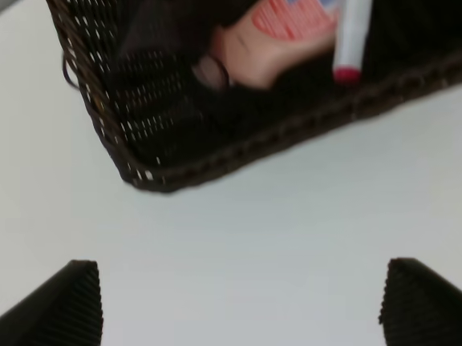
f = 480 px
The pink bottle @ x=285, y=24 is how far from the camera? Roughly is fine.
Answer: That's 12 in.
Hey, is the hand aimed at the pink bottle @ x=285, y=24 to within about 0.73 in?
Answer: no
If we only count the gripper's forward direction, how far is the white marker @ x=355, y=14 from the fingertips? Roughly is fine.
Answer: Approximately 7 in.
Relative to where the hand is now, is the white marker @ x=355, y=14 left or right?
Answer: Hmm, right.
